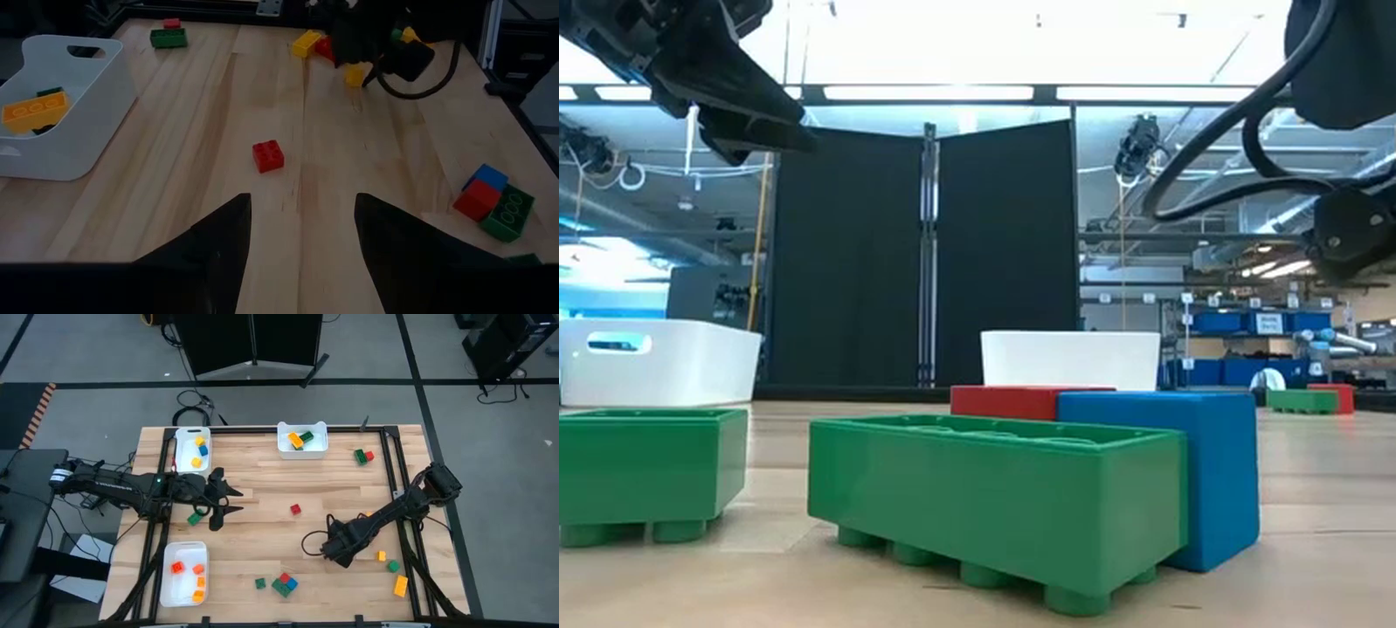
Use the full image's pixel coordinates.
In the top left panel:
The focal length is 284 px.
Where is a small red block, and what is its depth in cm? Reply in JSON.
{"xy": [268, 155], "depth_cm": 34.9}
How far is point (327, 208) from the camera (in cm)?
32.6
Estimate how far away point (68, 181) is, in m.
0.34
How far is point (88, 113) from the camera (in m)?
0.33
